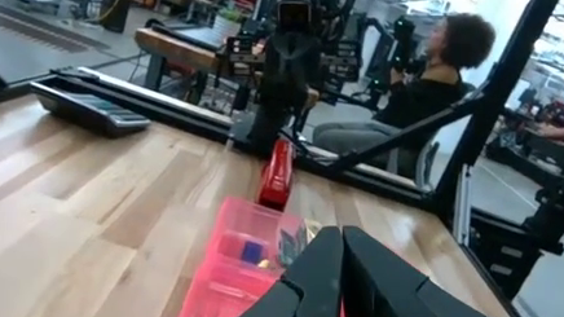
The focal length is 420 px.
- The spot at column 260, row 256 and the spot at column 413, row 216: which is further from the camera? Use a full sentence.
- Comparing how far the spot at column 260, row 256 and the spot at column 413, row 216 are from the camera, the farther is the spot at column 413, row 216.
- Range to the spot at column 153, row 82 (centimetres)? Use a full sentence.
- Measured from the camera, the spot at column 153, row 82 is 195.1 centimetres away.
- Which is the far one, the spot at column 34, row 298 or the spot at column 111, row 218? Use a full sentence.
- Looking at the spot at column 34, row 298 and the spot at column 111, row 218, the one further back is the spot at column 111, row 218.
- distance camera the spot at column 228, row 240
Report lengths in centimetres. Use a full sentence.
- In camera coordinates, the spot at column 228, row 240 has a depth of 45.9 centimetres.
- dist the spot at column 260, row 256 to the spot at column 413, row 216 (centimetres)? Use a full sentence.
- The actual distance between the spot at column 260, row 256 and the spot at column 413, row 216 is close to 40.8 centimetres.
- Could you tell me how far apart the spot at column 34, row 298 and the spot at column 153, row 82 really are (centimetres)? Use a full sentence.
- The spot at column 153, row 82 lies at a distance from the spot at column 34, row 298 of about 173.7 centimetres.
